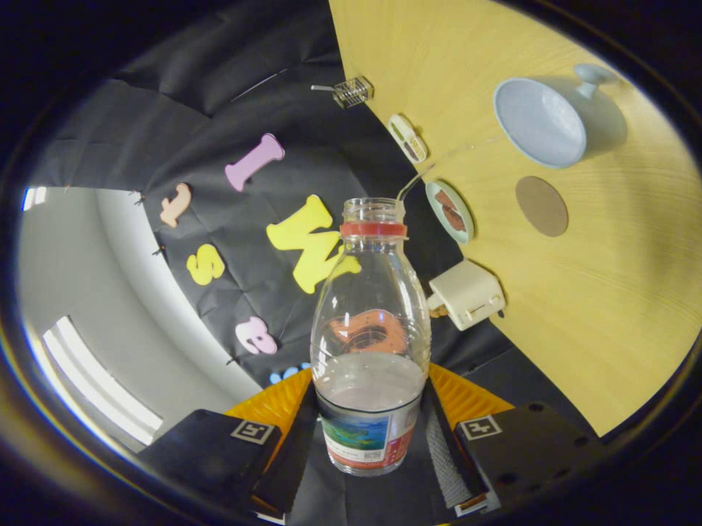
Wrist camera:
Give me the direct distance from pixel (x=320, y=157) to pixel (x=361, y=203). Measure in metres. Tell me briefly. About 0.865 meters.
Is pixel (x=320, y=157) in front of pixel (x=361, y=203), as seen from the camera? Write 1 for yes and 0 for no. 0
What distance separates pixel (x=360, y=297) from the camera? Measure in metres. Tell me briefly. Estimated at 0.096 meters.
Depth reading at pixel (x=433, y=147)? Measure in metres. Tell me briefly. Maybe 0.499 meters.
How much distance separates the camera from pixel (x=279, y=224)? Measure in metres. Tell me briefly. Depth: 0.957 meters.
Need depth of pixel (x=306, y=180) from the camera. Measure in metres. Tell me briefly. 0.877 meters, roughly.
